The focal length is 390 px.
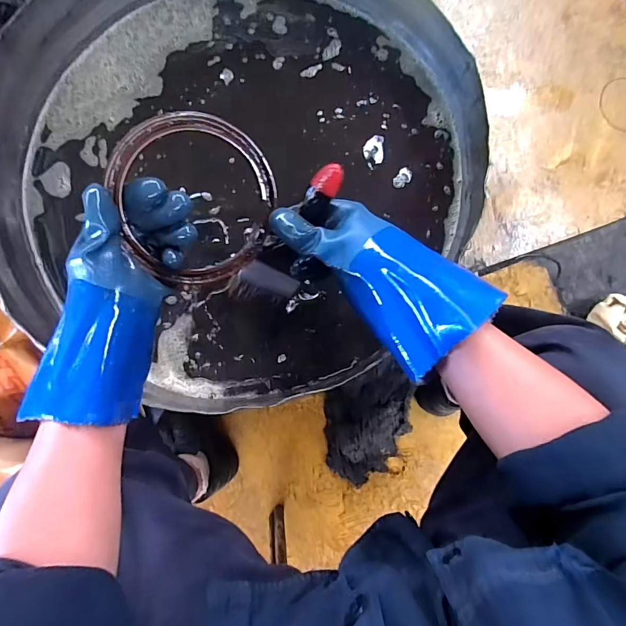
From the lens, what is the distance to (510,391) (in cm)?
29.2

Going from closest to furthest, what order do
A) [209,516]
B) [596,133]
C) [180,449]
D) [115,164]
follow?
[115,164] < [209,516] < [180,449] < [596,133]

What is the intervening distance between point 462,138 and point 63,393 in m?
0.500

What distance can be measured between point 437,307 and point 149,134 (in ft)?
0.911

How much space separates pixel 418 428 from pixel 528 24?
0.858 meters

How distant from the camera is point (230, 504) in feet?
2.442

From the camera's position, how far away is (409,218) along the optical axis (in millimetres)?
488

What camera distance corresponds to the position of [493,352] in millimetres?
310

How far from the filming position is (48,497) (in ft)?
0.923

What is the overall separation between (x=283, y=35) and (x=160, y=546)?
59.0cm

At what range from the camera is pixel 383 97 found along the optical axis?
49.4cm

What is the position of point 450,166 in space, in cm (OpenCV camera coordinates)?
(17.5, -18.7, 49.0)

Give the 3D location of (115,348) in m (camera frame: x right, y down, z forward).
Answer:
(-0.157, 0.027, 0.316)

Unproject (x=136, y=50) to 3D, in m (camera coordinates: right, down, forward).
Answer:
(-0.228, -0.340, 0.488)

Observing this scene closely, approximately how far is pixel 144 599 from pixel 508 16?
111.3 cm

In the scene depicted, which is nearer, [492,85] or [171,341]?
[171,341]

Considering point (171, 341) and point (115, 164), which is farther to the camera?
point (171, 341)

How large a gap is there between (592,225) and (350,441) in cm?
62.7

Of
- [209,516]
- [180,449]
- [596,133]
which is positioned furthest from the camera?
[596,133]

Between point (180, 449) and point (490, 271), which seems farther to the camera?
point (490, 271)

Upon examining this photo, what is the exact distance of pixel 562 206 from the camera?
76.6cm

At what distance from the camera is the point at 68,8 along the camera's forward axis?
1.407 feet

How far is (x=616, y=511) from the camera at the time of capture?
9.67 inches
